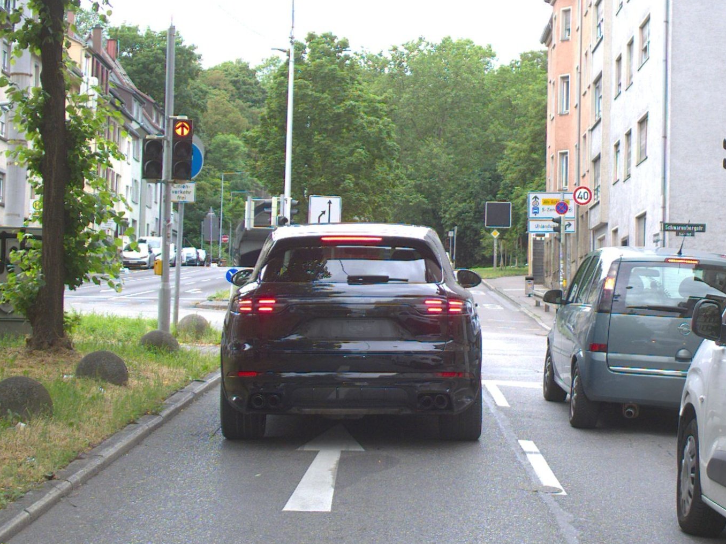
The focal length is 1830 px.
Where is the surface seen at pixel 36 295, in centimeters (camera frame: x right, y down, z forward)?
(-381, 27, 2156)

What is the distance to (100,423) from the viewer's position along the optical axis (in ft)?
44.5

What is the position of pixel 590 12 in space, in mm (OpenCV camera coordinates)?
(9115, -10327, 73164)

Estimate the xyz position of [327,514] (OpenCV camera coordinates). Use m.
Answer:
(-0.20, 1.36, 10.37)

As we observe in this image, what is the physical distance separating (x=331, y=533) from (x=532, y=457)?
3.87 meters

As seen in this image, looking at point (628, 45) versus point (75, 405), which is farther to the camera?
point (628, 45)

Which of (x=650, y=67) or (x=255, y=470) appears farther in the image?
(x=650, y=67)

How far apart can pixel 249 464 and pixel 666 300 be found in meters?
4.47

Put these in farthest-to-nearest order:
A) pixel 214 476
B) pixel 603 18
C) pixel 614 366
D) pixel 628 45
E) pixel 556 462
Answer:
pixel 603 18, pixel 628 45, pixel 614 366, pixel 556 462, pixel 214 476

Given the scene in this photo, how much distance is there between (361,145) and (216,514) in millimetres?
60426

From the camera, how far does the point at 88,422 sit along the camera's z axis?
1341 centimetres

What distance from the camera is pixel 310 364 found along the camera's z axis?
13145mm

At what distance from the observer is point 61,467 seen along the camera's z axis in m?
11.1

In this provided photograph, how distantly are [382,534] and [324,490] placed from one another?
1.76 m

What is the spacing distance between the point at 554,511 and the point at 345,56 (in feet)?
203

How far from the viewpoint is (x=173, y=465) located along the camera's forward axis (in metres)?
12.8

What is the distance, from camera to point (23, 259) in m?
21.6

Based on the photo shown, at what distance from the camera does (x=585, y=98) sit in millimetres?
73248

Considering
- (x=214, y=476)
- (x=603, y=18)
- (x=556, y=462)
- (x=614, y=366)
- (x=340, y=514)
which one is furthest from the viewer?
(x=603, y=18)

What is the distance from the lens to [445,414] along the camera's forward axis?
13.7 meters

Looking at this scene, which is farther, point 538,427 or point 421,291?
point 538,427

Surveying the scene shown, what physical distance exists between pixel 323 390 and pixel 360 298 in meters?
0.70

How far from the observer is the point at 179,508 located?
10.5 metres
